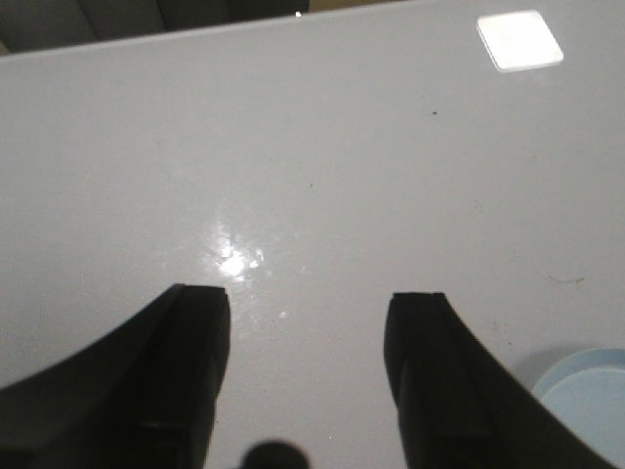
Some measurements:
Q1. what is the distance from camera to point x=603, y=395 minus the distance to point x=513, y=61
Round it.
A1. About -18cm

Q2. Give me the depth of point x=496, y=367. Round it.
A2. About 9cm

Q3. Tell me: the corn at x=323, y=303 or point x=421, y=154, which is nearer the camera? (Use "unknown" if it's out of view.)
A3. unknown

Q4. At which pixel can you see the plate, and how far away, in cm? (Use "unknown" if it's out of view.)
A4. x=588, y=401, 38cm

